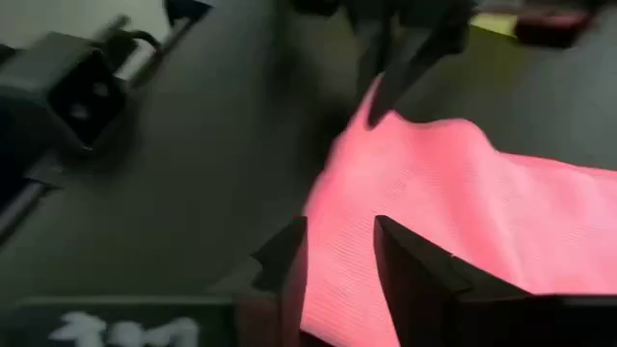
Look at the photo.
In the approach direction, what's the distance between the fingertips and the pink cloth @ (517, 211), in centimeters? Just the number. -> 7.7
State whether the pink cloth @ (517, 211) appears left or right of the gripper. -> right
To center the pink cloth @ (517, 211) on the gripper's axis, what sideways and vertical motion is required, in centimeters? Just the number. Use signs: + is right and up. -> (11.8, -3.3)
